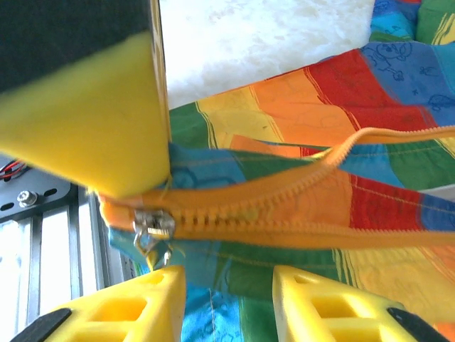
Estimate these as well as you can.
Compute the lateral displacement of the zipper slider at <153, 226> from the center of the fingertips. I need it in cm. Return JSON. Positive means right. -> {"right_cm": -2.2}
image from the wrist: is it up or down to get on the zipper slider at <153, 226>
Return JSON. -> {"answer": "up"}
